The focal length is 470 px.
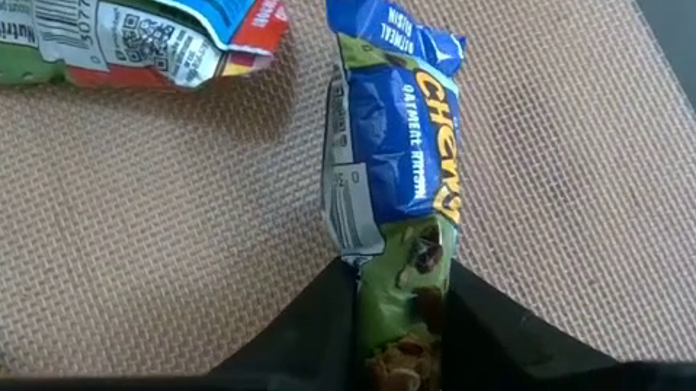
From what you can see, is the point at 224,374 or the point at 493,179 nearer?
the point at 224,374

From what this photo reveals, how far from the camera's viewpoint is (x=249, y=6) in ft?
0.338

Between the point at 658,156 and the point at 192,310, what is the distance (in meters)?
0.120

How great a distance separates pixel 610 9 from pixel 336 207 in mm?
91

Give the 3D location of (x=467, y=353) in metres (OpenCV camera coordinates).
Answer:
(0.019, 0.026, 0.077)

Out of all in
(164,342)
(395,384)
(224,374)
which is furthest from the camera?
(164,342)

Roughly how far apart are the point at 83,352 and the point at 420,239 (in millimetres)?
85

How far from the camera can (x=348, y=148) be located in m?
0.088

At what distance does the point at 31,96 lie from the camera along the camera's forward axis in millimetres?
116

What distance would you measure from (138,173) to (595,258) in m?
0.112

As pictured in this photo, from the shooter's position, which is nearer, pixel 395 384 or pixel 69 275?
pixel 395 384

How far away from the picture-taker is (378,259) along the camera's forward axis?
8.6cm

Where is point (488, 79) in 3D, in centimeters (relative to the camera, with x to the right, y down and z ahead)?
(3.5, -2.9, 11.8)

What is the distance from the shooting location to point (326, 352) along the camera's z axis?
0.063m

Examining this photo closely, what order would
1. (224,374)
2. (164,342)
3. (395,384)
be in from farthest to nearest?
1. (164,342)
2. (395,384)
3. (224,374)

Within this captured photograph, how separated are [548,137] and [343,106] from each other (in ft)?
0.189

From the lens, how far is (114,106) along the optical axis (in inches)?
4.57

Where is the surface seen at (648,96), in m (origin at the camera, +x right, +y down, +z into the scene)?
(0.075, -0.025, 0.118)

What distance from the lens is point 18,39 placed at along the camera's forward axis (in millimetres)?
100

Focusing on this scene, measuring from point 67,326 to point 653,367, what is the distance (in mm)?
118

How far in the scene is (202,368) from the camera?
0.110 meters

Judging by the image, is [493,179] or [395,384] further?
[493,179]

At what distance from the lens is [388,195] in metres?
0.085
